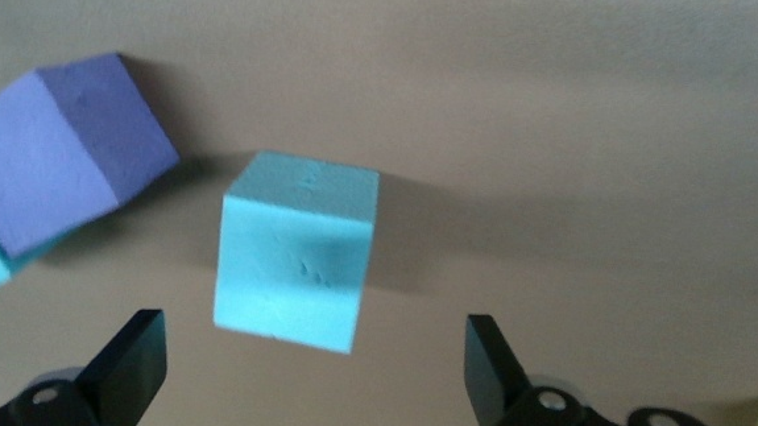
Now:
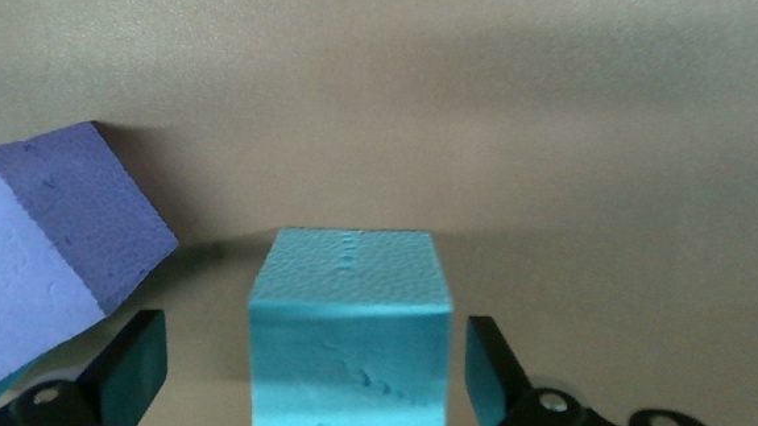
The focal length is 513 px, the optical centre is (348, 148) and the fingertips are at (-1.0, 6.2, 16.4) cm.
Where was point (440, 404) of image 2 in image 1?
[356, 295]
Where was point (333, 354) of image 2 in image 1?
[282, 246]
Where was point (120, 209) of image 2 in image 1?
[135, 125]
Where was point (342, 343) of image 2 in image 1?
[289, 239]
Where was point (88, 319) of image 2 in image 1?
[107, 206]
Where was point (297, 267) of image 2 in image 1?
[266, 180]
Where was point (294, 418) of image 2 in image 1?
[247, 292]
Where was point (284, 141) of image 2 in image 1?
[270, 83]
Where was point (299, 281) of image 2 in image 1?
[266, 190]
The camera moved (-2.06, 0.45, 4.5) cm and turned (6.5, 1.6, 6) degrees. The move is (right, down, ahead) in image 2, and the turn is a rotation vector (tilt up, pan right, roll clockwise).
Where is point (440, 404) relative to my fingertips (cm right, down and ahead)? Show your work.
Match in image 1: (356, 295)
Lens distortion: small
With the camera's turn undone = (356, 295) rotated by (-6.5, -1.6, -6) degrees = (361, 359)
Parallax in x = 361 - 440 = -79 px
Pixels from centre = 361 - 348 = 13 px
Depth = (focal length * move right - pixels from centre * move ahead) / parallax = (513 * (-2.06) - 13 * 4.5) / (-79) = (-1056.78 - 58.5) / (-79) = -1115.28 / (-79) = 14.1 cm
Right of the camera = (x - centre x) * depth / focal length = (440 - 348) * 14.1 / 513 = 2.5 cm
Down from the camera = (y - centre y) * depth / focal length = (404 - 148) * 14.1 / 513 = 7.0 cm
Offset = (right, down, depth) - fingertips = (2.5, 7.0, 14.1) - (-1.0, 6.2, 16.4) = (3.5, 0.8, -2.3) cm
If I closed now, would that point be between the fingertips? maybe
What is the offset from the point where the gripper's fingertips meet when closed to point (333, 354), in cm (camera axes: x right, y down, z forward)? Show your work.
Match in image 1: (282, 246)
Lens distortion: small
With the camera's turn undone = (282, 246) rotated by (-6.5, -1.6, -6) degrees = (279, 316)
Parallax in x = 279 - 333 = -54 px
Pixels from centre = 279 - 348 = -69 px
Depth = (focal length * move right - pixels from centre * move ahead) / parallax = (513 * (-2.06) - (-69) * 4.5) / (-54) = (-1056.78 - (-310.5)) / (-54) = -746.28 / (-54) = 13.8 cm
Right of the camera = (x - centre x) * depth / focal length = (333 - 348) * 13.8 / 513 = -0.4 cm
Down from the camera = (y - centre y) * depth / focal length = (354 - 148) * 13.8 / 513 = 5.5 cm
Offset = (right, down, depth) - fingertips = (-0.4, 5.5, 13.8) - (-1.0, 6.2, 16.4) = (0.6, -0.7, -2.6) cm
If I closed now, would that point be between the fingertips? yes
